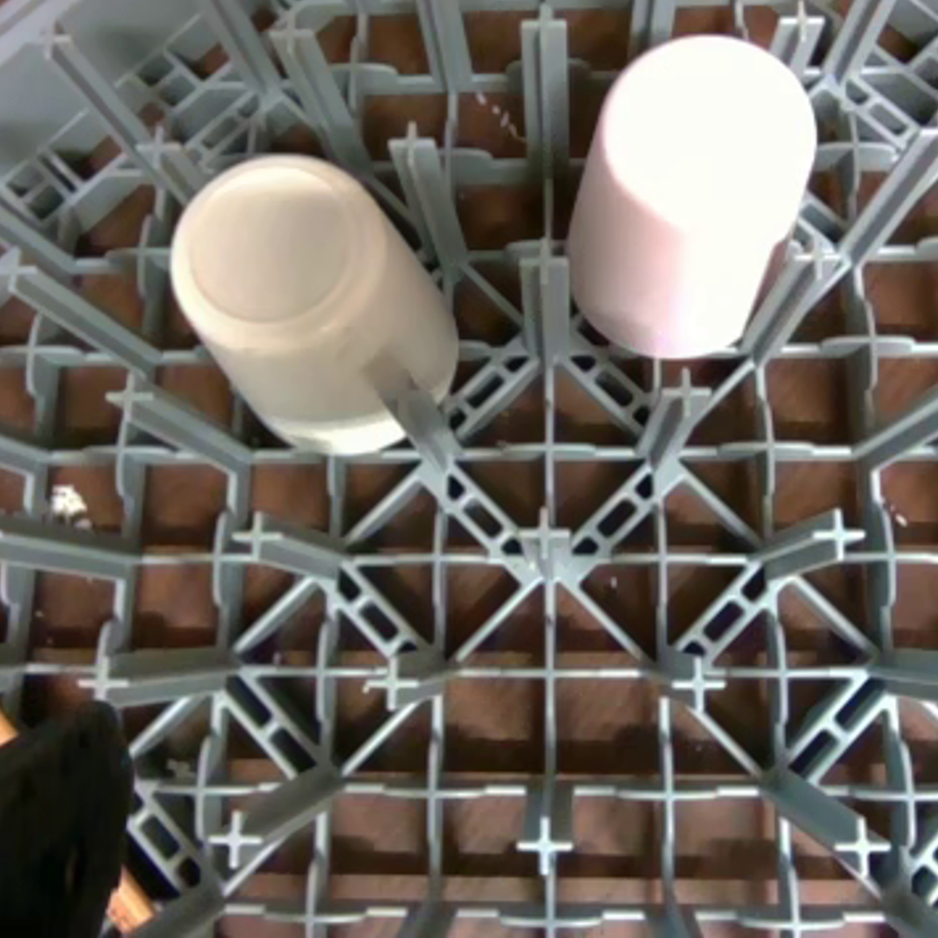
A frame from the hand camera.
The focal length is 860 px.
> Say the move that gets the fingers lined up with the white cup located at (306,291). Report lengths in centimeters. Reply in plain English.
To center the white cup located at (306,291) on the tool axis, the gripper moves 5.9 centimeters left and 2.0 centimeters up.
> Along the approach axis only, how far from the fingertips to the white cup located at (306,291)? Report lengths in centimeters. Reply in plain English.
In the gripper's forward direction, the gap from the tips to the white cup located at (306,291) measures 14.4 centimeters.
